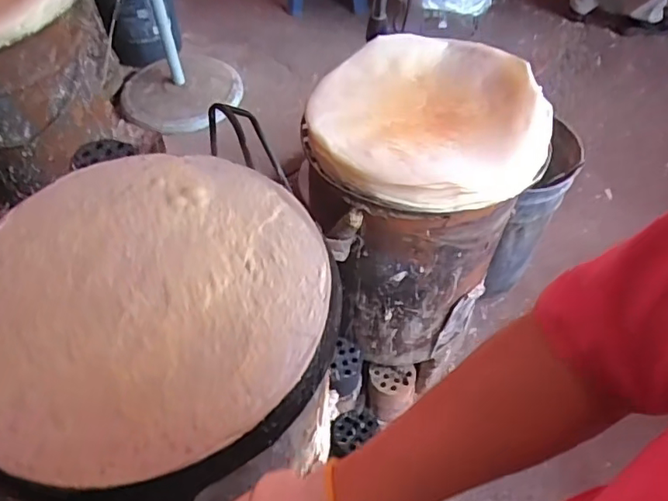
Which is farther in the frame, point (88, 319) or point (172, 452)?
point (88, 319)

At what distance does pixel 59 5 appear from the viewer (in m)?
0.97

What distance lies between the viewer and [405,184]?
2.662ft

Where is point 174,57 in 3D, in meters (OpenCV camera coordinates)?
(-0.723, -0.877, 2.543)

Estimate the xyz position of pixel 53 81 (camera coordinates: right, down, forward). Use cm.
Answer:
(-54.5, -33.0, 108.7)

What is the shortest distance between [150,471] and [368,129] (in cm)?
62.1

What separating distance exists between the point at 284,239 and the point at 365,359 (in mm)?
656

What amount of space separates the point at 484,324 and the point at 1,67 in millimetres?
1280

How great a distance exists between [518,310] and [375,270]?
83.3cm

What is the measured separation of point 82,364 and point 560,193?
112.3cm

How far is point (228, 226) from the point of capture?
24.94 inches

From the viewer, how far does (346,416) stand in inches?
50.09

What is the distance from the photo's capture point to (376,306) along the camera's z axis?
1.06 metres

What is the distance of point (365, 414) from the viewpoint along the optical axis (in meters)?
1.32

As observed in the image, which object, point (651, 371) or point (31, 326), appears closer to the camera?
point (651, 371)

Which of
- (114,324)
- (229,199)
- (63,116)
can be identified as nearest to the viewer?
(114,324)

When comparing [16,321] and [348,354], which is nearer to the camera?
[16,321]

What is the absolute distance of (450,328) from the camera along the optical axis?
1178 mm

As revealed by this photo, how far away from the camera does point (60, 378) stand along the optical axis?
0.53 metres

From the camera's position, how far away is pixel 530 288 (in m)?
1.64

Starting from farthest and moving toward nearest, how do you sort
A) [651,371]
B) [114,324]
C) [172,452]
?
[114,324]
[172,452]
[651,371]

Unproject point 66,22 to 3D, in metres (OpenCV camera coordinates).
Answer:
(-0.556, -0.473, 1.162)

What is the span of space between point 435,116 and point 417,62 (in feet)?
0.49
